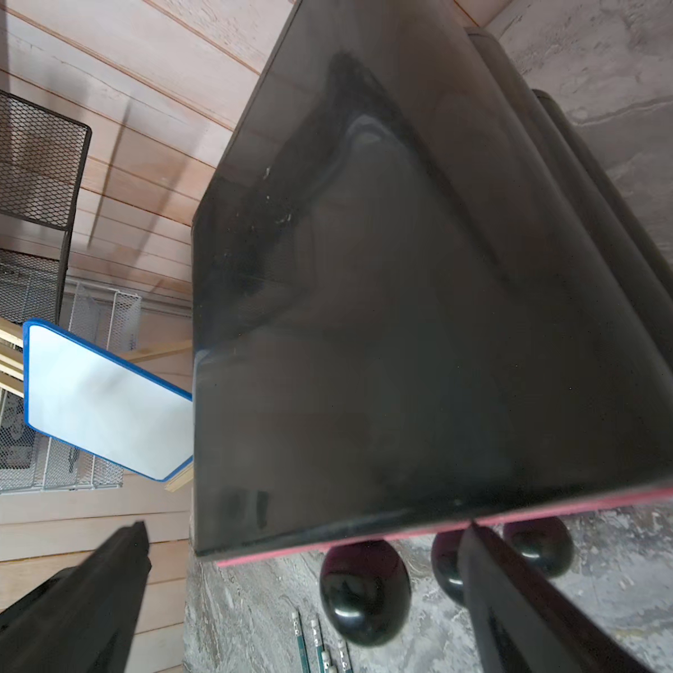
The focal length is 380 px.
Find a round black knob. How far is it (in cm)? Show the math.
Pixel: (363, 571)
Edges: (322, 601), (410, 587)
Span in pixels = √((410 - 322)² + (601 - 587)²) = 89 px
Physical span ≈ 3.0 cm
Depth = focal length · physical span / span in pixels = 380 · 3.0 / 89 = 12.8 cm
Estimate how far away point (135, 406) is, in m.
0.408
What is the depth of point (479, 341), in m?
0.086
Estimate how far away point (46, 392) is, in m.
0.432
